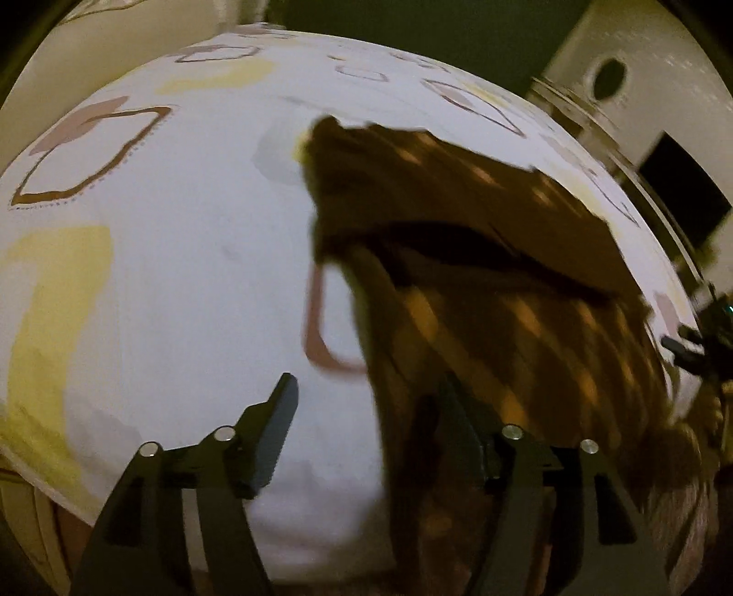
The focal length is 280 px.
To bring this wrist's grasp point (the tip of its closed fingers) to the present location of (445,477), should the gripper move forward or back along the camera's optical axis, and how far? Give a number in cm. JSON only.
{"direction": "back", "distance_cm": 2.1}

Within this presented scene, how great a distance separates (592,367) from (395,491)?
171 millimetres

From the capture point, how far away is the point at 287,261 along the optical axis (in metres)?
0.152

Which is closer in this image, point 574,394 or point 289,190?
point 574,394

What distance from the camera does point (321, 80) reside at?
0.357 m

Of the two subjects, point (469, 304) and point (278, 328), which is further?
point (469, 304)

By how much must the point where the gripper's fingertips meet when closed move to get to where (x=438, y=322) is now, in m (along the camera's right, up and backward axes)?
(0.038, 0.027, -0.017)

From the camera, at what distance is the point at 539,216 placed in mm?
253

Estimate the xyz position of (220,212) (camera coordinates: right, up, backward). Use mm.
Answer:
(-97, 62, -159)

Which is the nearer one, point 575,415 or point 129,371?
point 129,371

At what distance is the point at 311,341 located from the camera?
0.433 feet

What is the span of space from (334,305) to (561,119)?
2.946 meters

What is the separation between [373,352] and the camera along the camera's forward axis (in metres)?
0.134

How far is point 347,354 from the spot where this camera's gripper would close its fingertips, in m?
0.016

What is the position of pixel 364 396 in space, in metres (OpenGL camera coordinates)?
(-0.002, -0.040, -0.124)

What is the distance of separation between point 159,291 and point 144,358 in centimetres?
3.8

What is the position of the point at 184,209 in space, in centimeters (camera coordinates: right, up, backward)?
(-12.5, 6.7, -15.4)

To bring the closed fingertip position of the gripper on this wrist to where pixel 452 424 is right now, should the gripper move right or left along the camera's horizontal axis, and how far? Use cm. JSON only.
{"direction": "right", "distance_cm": 3.2}

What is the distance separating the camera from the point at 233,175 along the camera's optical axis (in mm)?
181

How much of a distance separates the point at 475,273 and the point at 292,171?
15.6 centimetres

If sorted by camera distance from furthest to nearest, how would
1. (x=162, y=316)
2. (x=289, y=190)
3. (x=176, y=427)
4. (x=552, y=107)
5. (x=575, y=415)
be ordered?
(x=552, y=107) → (x=289, y=190) → (x=575, y=415) → (x=162, y=316) → (x=176, y=427)

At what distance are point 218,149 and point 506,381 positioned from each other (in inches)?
11.17

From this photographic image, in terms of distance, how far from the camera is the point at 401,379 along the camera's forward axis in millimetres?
127

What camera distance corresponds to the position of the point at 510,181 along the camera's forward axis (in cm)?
28.0

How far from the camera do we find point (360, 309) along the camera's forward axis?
5.80 inches

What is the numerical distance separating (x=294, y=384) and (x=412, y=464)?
6.3cm

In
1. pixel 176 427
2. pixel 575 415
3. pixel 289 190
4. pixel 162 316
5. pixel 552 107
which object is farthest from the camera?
pixel 552 107
